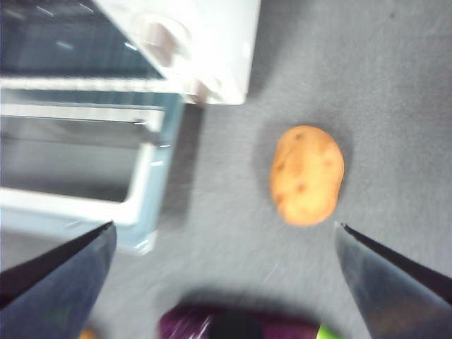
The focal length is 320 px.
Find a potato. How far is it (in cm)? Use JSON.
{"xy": [306, 174], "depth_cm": 27.4}
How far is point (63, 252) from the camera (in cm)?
9.8
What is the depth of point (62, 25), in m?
0.404
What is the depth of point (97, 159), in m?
0.390
